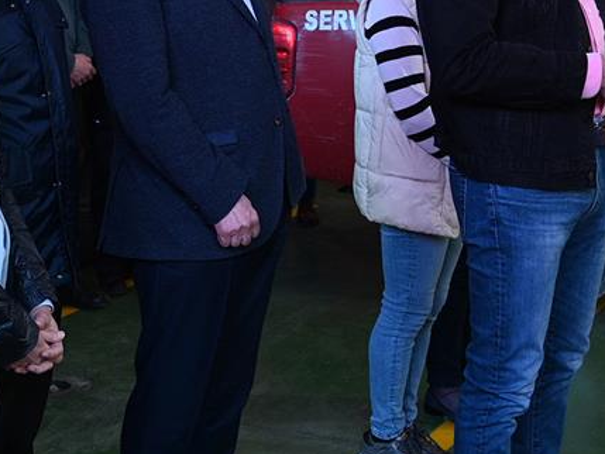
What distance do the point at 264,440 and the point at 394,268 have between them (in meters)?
0.84

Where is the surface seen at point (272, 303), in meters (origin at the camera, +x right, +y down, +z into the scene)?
(-0.14, 0.35, 6.22)

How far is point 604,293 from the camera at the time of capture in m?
6.01

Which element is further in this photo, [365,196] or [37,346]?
[365,196]

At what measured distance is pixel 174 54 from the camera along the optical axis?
305 cm

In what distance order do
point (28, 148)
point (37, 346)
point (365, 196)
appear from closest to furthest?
point (37, 346)
point (28, 148)
point (365, 196)

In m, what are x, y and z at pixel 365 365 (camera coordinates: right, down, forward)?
(0.25, 0.54, 5.31)

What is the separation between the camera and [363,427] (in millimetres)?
4672

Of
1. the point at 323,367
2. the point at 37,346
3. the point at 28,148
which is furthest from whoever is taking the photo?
the point at 323,367

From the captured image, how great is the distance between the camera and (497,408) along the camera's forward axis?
3.07 metres

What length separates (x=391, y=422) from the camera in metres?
4.21

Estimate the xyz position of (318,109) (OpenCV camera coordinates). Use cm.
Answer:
(7, -51, 591)

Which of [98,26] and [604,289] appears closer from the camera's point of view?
[98,26]

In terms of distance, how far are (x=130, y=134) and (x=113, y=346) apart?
8.94 ft

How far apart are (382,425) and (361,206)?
68 cm

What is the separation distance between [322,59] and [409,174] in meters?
1.96

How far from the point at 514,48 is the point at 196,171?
739 mm

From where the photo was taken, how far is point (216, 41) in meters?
3.07

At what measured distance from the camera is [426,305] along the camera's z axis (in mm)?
4158

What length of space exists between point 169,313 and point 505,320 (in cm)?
76

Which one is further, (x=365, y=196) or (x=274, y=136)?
(x=365, y=196)

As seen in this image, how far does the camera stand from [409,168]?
4010 millimetres

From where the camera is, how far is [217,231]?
305 cm
